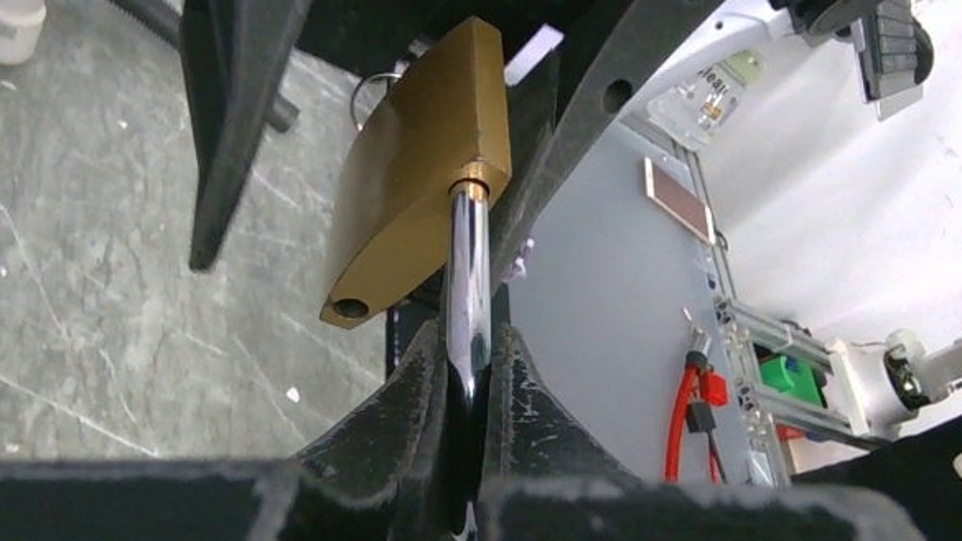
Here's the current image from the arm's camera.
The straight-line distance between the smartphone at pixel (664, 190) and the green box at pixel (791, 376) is 315 mm.
